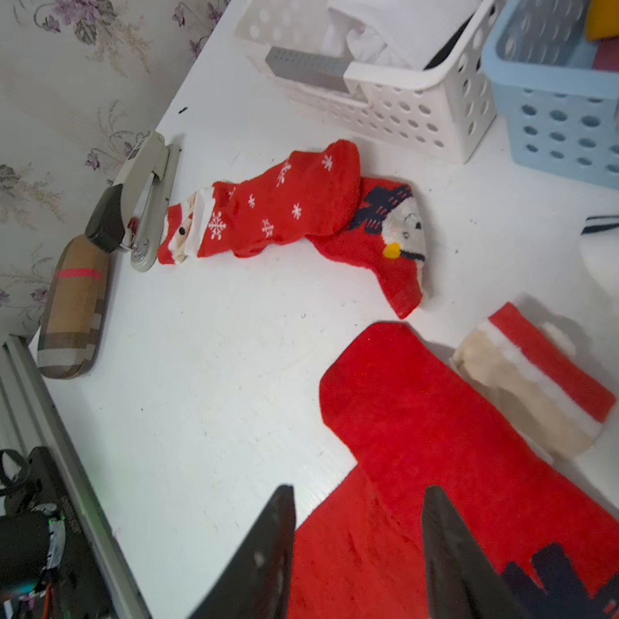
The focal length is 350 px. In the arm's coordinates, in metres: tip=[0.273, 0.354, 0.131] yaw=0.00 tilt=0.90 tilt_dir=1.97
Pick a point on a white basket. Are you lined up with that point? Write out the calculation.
White basket: at (429, 110)
Where the gripper would land if lowered straight down: (443, 474)
Offset right in the picture ≈ 0.017 m (measured in the arm's xy plane; from this camera angle, the point appears left of the landing spot)
Offset up in the picture ≈ 0.187 m
Picture right, in the arm's axes = (cos(yaw), sin(yaw)) = (cos(0.00), sin(0.00)) = (1.000, 0.000)
Picture up, in the arm's axes = (-sin(yaw), cos(yaw)) = (0.000, 1.000)
Move = offset right * picture right + offset up * picture up = 0.017 * (1.000, 0.000) + 0.187 * (0.000, 1.000) = (0.017, 0.187) m
Target = tip + move = (0.273, 0.354) + (0.017, 0.187) = (0.290, 0.541) m
Length of the move = sqrt(0.017^2 + 0.187^2) = 0.188 m
Lined up (within 0.02 m)? 0.188 >= 0.02, so no
